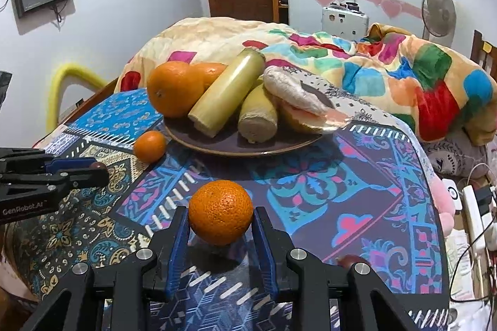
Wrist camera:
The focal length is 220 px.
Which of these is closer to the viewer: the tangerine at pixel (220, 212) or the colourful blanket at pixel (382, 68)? The tangerine is the nearer one.
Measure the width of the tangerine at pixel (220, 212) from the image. Approximately 1.4 in.
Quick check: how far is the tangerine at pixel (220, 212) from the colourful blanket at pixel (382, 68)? Somewhere around 25.4 in.
